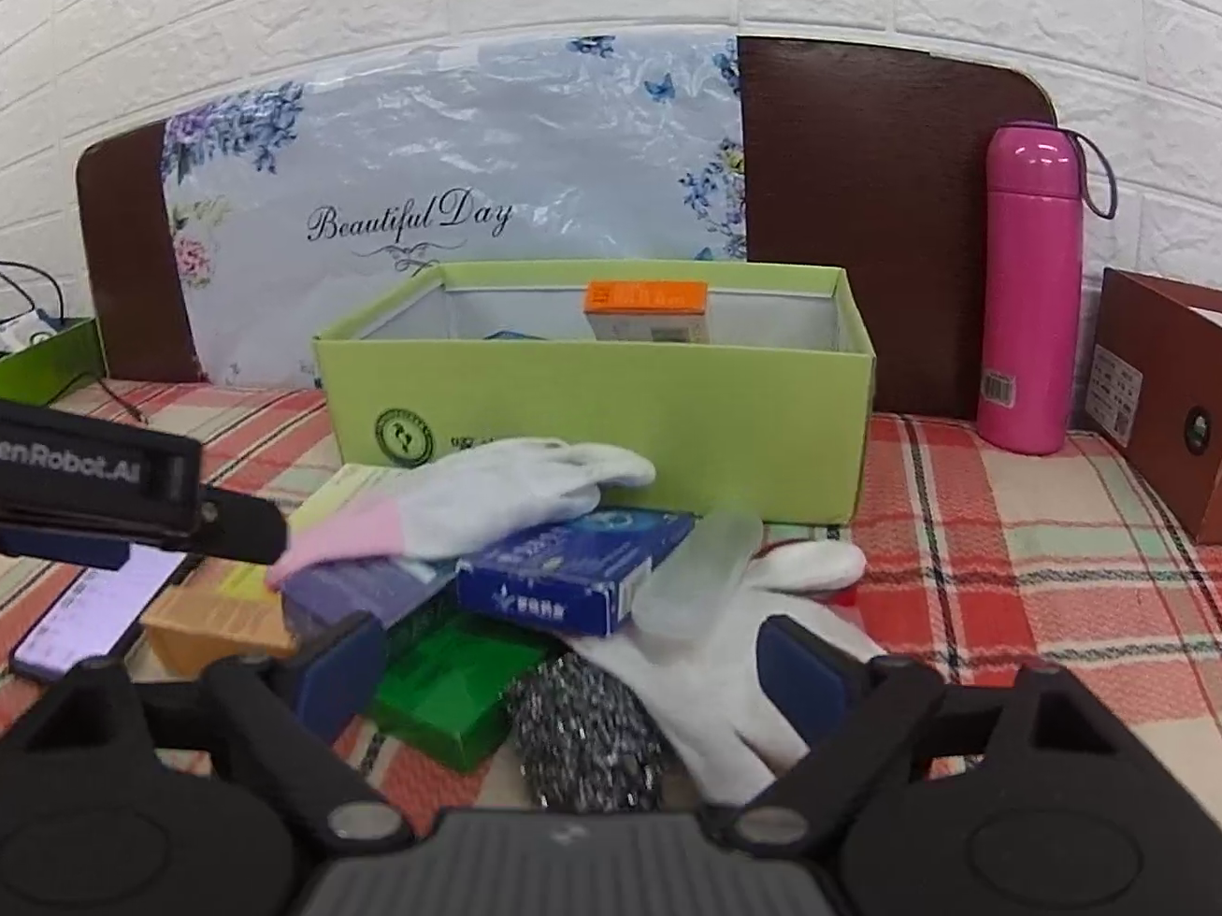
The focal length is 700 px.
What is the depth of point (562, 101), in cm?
41.3
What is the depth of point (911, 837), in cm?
5.0
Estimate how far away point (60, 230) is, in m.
0.603
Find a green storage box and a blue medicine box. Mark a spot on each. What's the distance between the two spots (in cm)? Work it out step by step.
Green storage box: at (754, 418), depth ≈ 30.2 cm
Blue medicine box: at (578, 574), depth ≈ 22.3 cm
Gap in the image plane ≈ 9.7 cm
Depth gap = 30.2 − 22.3 = 7.9 cm
Distance = √(gap in the image plane² + depth gap²) = √(9.7² + 7.9²) = 12.5 cm
